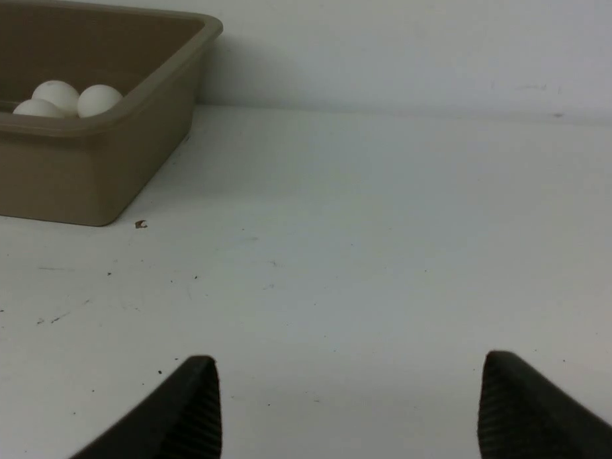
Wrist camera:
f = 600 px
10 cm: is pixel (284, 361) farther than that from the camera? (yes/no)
Yes.
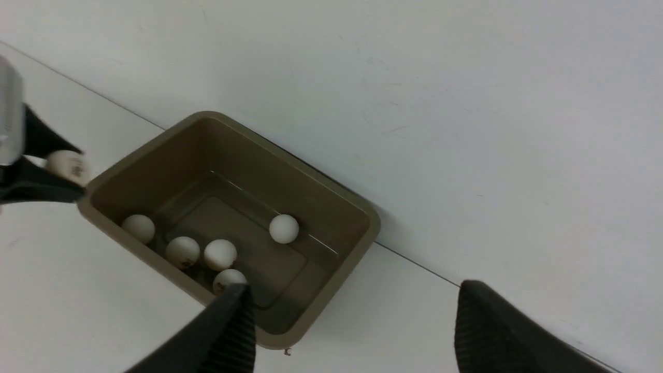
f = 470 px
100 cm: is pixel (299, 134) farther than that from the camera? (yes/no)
No.
